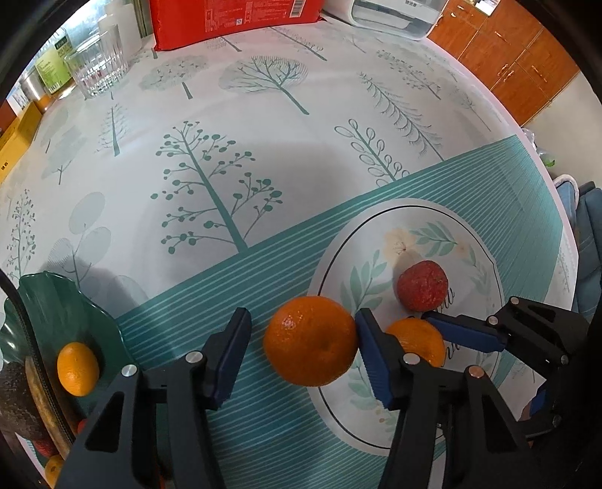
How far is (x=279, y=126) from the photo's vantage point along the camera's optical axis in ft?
0.542

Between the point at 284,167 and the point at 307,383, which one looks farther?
the point at 284,167

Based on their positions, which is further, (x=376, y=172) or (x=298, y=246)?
(x=376, y=172)

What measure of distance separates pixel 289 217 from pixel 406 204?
93mm

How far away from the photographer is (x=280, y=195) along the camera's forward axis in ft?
0.490

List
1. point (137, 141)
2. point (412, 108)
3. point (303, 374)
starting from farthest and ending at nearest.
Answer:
point (412, 108) > point (137, 141) > point (303, 374)

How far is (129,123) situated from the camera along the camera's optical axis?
14.8 cm

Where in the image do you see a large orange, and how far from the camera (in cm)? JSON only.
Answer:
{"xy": [310, 340], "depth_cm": 9.5}

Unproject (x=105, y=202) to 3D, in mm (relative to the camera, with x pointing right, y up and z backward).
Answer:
(-150, 41, -128)

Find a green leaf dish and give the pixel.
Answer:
[72, 312]

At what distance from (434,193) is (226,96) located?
20.7 centimetres

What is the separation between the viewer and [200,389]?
2.45 inches

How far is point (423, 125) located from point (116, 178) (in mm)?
300

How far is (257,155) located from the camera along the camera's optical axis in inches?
6.10

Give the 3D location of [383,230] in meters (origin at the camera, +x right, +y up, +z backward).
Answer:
(0.058, 0.018, -0.154)

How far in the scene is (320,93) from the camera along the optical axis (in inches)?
7.28

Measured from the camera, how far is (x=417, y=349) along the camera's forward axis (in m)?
0.103

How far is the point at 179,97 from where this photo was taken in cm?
16.3

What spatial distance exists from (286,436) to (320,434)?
2.2 centimetres

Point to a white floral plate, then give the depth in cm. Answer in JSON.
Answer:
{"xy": [474, 241], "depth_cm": 16.9}
